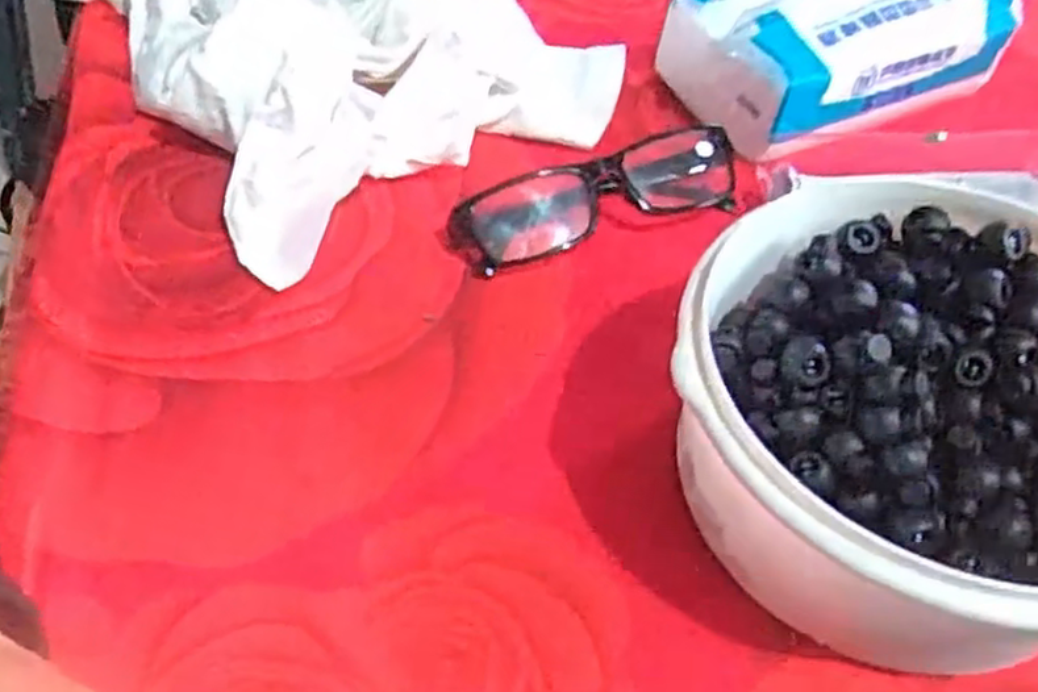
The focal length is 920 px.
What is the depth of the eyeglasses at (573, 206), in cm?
40.9
